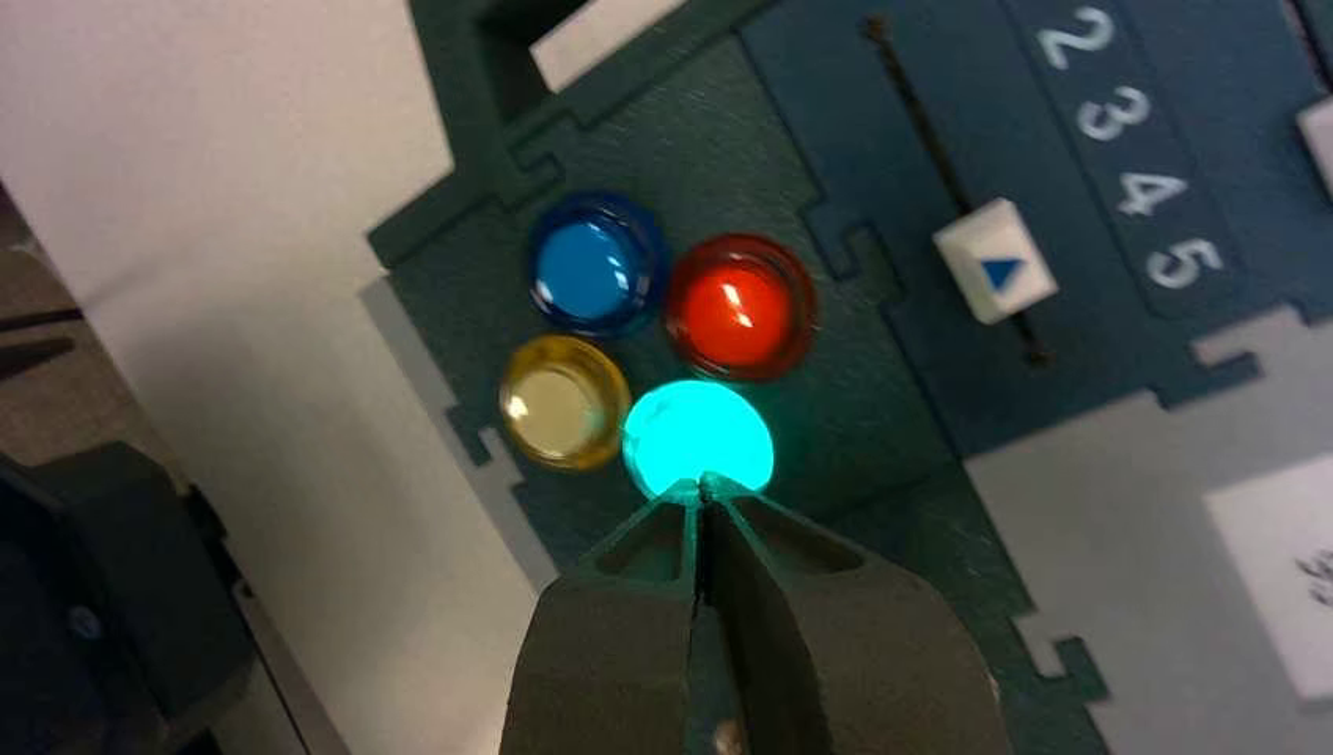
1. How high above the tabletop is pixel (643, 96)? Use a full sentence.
Measured up from the tabletop, pixel (643, 96) is at 86 millimetres.
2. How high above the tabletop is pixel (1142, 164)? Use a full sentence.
Measured up from the tabletop, pixel (1142, 164) is at 85 millimetres.
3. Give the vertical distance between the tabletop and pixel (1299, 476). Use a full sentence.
Pixel (1299, 476) is 84 millimetres above the tabletop.
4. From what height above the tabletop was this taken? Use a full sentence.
The lens's height over the tabletop is 227 millimetres.
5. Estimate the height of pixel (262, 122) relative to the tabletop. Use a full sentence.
Pixel (262, 122) is 0 millimetres above the tabletop.
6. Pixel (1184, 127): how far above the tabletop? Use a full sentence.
Relative to the tabletop, the height of pixel (1184, 127) is 85 millimetres.
